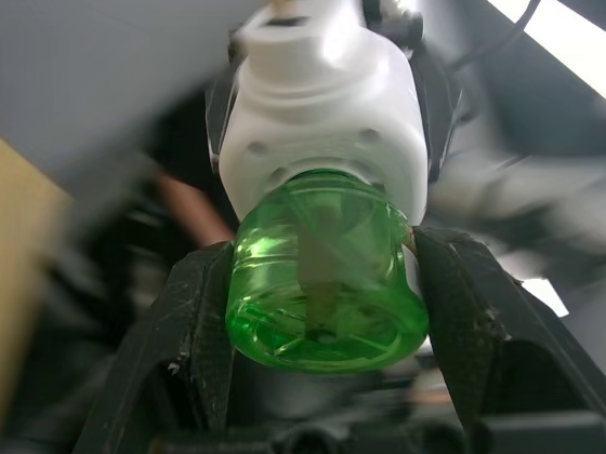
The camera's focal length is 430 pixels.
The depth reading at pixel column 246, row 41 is nine centimetres.
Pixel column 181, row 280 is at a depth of eight centimetres.
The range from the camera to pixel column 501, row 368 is six centimetres.
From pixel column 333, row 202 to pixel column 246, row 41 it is four centimetres.
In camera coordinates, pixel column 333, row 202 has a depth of nine centimetres.
